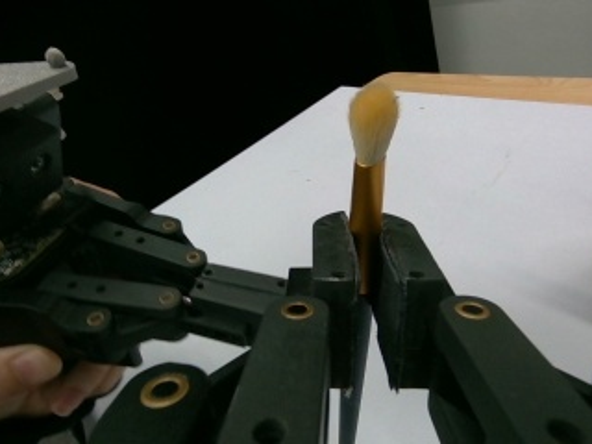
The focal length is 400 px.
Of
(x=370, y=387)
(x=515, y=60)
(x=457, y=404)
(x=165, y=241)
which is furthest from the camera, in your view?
(x=515, y=60)

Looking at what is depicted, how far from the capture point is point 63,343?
0.135m

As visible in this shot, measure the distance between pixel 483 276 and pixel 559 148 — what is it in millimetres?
157

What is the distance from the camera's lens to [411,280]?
0.246ft

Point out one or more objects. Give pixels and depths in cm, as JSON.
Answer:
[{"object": "tan tuft", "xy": [372, 121], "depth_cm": 8.3}]

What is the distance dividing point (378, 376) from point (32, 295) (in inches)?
7.18

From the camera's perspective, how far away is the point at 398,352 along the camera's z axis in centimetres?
7.9

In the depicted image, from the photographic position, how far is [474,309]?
0.070m

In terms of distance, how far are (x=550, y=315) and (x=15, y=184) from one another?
263 millimetres

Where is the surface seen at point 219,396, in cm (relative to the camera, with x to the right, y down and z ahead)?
(-1.1, 2.7, 6.2)

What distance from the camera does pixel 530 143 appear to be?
35.1 cm

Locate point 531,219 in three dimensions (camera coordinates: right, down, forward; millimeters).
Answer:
(174, -2, 283)

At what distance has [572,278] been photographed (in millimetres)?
234

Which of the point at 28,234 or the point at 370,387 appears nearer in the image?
the point at 28,234

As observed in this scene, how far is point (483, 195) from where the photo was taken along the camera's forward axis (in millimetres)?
323

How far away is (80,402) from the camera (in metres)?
0.188

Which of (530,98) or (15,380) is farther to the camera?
(530,98)

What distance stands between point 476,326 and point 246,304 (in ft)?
0.284
